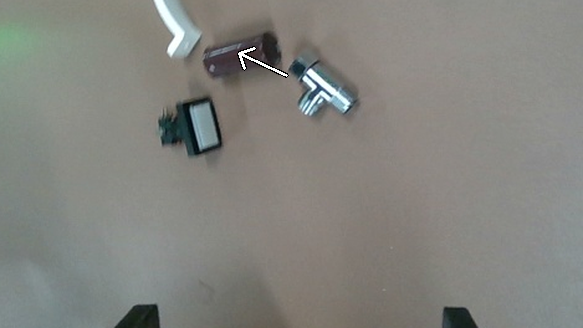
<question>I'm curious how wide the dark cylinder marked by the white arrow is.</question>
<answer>Around 0.026 meters</answer>
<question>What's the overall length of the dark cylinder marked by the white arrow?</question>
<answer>Around 0.066 meters</answer>
